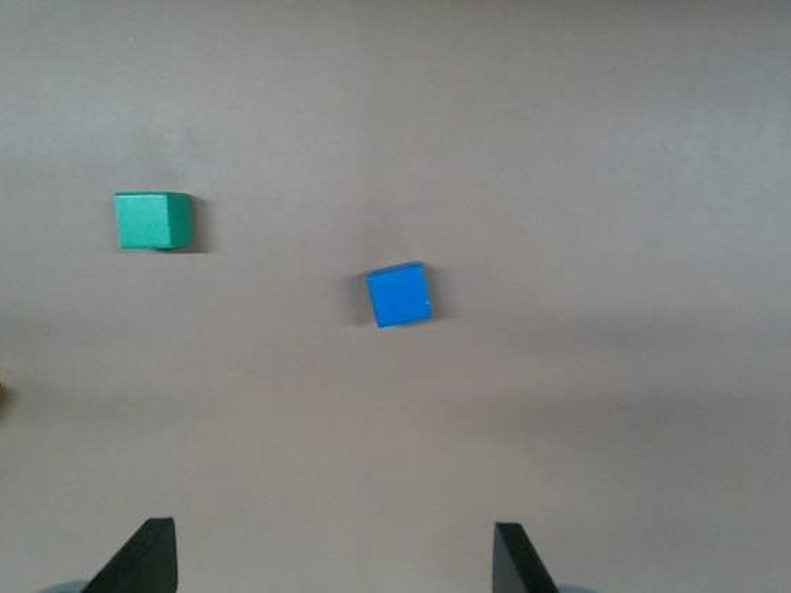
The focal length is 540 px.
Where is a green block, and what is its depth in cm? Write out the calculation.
Pixel: (154, 217)
Opposite edges: (118, 220), (190, 220)
Apparent size = 190 − 118 = 72 px
Actual size ≈ 6.3 cm
Distance = focal length × actual size ÷ apparent size = 540 × 6.3 ÷ 72 = 47.2 cm
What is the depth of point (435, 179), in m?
0.509
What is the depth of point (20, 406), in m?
0.581
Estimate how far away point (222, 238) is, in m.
0.531
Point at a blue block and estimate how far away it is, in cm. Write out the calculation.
Pixel: (398, 294)
Opposite edges: (372, 300), (427, 289)
Apparent size = √((427 − 372)² + (300 − 289)²) = 56 px
Actual size ≈ 5.0 cm
Distance = focal length × actual size ÷ apparent size = 540 × 5.0 ÷ 56 = 48.2 cm
